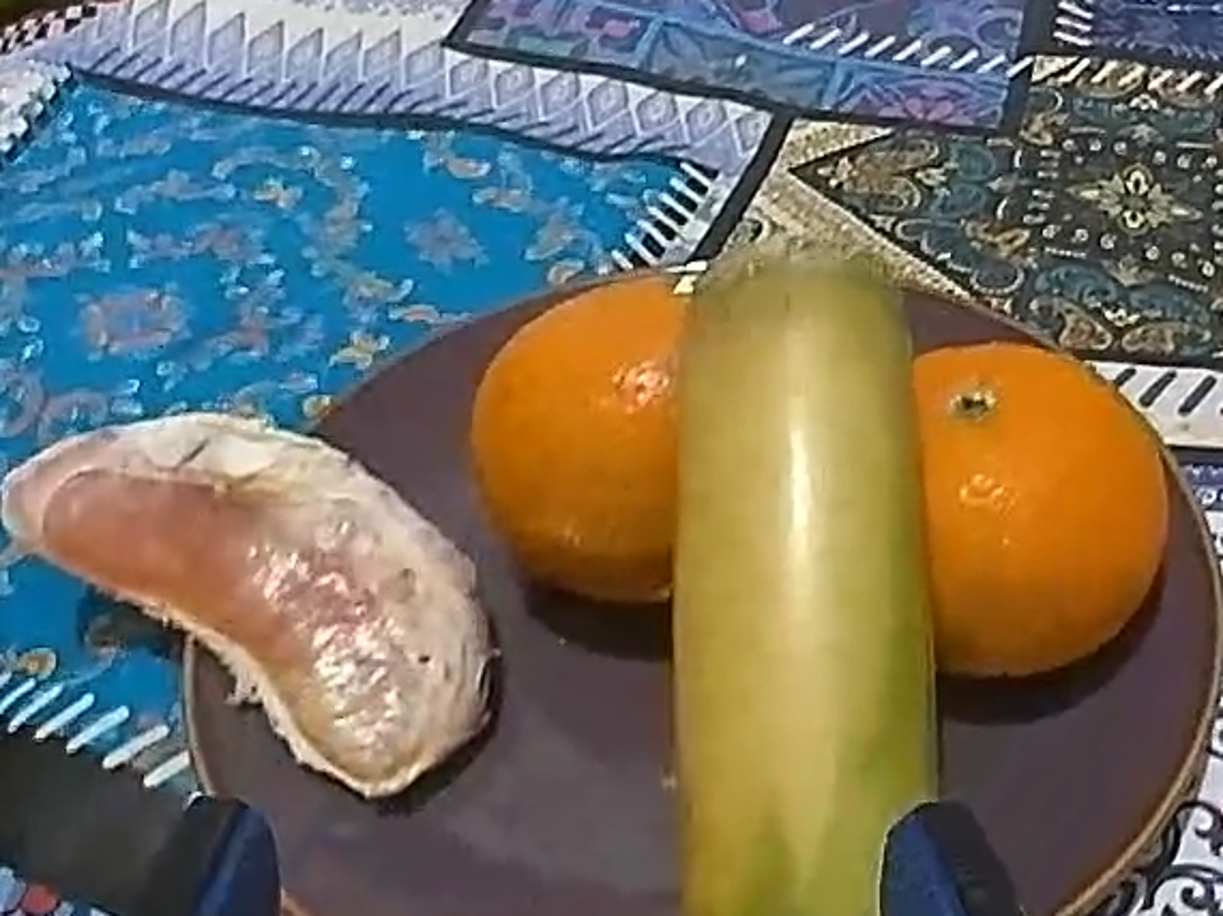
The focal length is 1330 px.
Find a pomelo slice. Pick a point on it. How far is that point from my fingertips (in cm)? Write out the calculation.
Where the fingertips would meet: pixel (579, 880), depth ~ 12.9 cm
Pomelo slice: pixel (290, 595), depth ~ 24.7 cm
Ahead = object depth - fingertip depth = 24.7 - 12.9 = 11.8 cm
Right of the fingertips ~ -5.4 cm
Down from the fingertips ~ -2.1 cm
Distance = sqrt(ahead**2 + right**2 + down**2) = sqrt(11.8**2 + (-5.4)**2 + (-2.1)**2) = 13.1 cm
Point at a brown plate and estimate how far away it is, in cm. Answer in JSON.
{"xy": [1148, 809], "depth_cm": 19.0}
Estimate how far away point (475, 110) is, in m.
0.440
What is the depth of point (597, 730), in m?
0.242
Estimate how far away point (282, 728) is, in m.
0.239
